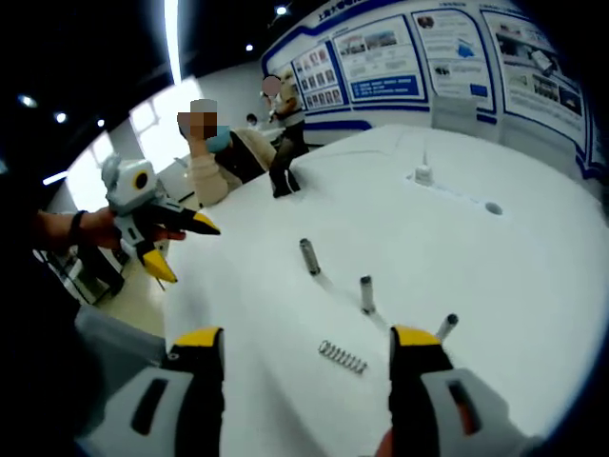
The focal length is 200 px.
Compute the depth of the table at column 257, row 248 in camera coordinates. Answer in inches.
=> Approx. 14.2in.
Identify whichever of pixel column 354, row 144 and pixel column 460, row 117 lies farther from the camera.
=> Pixel column 460, row 117.
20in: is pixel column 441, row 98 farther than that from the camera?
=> Yep.
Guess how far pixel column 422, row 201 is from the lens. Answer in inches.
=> Approx. 13.0in.
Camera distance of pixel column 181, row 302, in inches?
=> Approx. 11.8in.
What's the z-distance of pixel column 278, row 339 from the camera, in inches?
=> Approx. 8.3in.
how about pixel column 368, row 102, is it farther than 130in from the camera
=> Nope.
